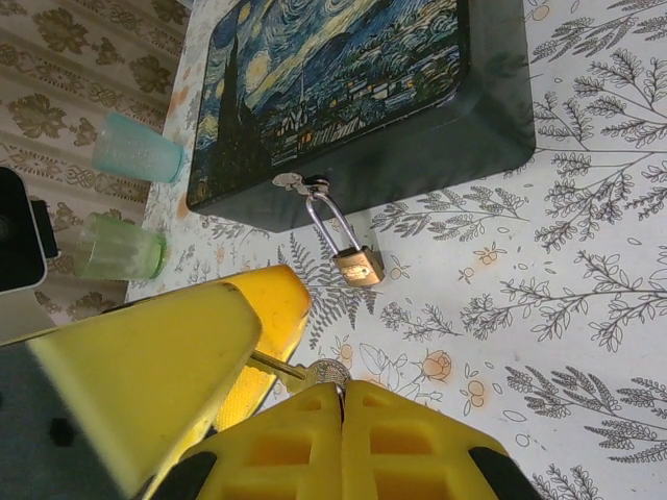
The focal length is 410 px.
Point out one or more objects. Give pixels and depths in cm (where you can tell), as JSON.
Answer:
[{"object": "small brass padlock", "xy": [360, 267], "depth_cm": 27.0}, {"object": "key", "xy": [331, 370]}, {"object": "painted box", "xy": [344, 94], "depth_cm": 21.3}]

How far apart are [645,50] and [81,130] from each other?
2.382ft

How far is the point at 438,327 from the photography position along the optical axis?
0.243 m

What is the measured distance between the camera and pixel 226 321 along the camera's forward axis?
0.085 metres

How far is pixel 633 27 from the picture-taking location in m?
0.201

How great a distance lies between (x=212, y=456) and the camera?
6.2cm

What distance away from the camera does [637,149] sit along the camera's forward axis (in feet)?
0.619

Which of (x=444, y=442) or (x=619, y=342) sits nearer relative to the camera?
(x=444, y=442)

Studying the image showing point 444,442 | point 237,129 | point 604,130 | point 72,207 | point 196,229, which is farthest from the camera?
point 72,207

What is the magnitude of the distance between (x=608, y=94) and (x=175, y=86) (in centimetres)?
63.5

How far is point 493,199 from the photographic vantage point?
0.234m

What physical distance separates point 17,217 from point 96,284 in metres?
0.600

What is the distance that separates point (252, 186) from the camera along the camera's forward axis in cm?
26.4

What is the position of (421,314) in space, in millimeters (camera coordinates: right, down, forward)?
(53, 40, 253)

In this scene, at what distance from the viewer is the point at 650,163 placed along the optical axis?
184 millimetres

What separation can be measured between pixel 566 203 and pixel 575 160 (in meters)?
0.023

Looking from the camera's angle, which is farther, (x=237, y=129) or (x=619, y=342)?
(x=237, y=129)

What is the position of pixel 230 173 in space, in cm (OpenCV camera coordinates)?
(-7.4, -5.3, 28.4)
